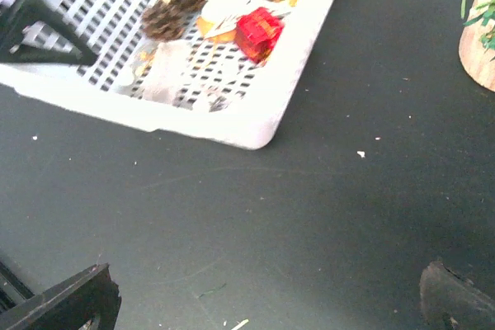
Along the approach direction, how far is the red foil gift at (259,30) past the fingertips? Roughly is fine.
About 25cm along the axis.
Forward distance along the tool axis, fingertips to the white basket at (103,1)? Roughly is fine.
31cm more.
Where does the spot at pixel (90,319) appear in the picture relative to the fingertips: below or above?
In the picture, the spot at pixel (90,319) is below the fingertips.
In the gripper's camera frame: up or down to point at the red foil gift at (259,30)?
Head up to aim at the red foil gift at (259,30).
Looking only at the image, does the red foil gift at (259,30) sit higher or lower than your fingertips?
In the image, the red foil gift at (259,30) appears higher than the fingertips.
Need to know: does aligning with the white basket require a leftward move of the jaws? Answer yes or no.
Yes
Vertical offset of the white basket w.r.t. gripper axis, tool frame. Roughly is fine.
Looks like 8cm up.
